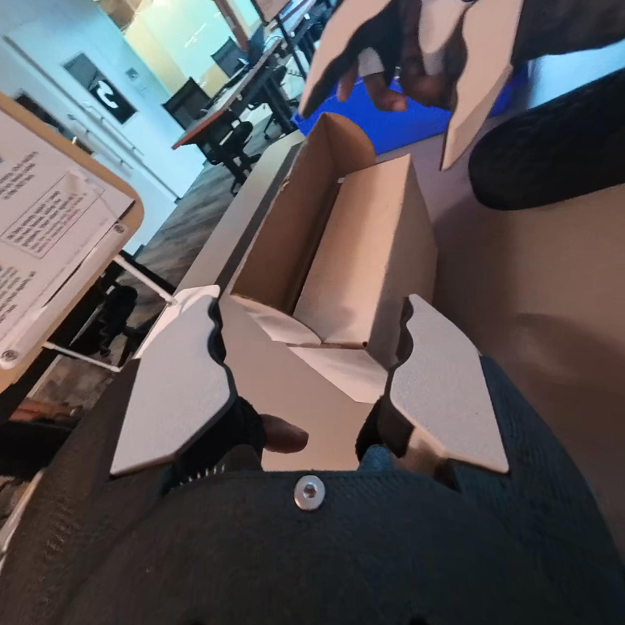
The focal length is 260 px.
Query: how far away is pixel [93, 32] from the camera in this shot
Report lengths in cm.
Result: Roughly 377.7cm.
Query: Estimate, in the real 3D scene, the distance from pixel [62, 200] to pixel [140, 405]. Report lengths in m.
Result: Around 0.424m.
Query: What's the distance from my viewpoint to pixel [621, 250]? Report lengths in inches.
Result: Around 7.0in.
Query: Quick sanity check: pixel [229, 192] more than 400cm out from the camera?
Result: No
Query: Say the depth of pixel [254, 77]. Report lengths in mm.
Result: Depth: 2243mm.
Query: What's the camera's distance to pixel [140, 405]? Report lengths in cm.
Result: Approximately 7.0cm.
